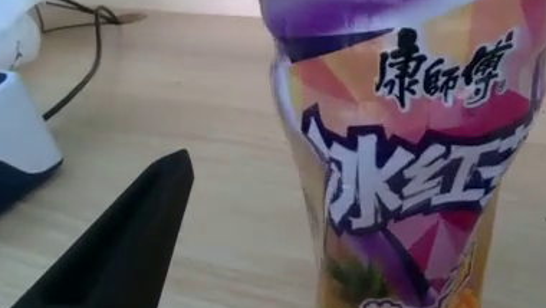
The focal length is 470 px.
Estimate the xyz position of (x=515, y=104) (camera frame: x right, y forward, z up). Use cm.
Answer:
(4.2, 7.8, 0.9)

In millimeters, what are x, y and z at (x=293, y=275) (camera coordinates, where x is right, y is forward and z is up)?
(10, 232, -60)

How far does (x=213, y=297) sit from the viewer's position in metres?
0.229

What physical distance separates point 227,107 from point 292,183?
122 millimetres

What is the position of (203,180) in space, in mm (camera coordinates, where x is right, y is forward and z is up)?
(-43, 311, -18)

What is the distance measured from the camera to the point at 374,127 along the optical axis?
0.080m

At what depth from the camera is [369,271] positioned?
104 mm

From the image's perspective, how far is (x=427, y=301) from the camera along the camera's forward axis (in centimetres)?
10.8

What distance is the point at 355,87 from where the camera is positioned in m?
0.078

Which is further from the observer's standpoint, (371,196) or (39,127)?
(39,127)

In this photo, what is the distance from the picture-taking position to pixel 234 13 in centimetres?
59.9

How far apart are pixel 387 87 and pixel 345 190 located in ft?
0.081

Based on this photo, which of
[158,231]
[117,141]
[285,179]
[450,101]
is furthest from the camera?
[117,141]

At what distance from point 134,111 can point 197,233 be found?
0.173m

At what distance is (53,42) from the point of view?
577 millimetres

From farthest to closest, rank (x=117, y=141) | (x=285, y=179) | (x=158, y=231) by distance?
(x=117, y=141)
(x=285, y=179)
(x=158, y=231)

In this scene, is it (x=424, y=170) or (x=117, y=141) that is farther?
(x=117, y=141)

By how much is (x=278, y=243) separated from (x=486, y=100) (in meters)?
0.187

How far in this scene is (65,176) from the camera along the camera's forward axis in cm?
33.8

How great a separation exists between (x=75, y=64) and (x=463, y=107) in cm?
49.6

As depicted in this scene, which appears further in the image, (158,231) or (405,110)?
(158,231)

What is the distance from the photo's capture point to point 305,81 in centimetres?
8.3

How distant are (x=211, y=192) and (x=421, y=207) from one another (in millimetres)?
219
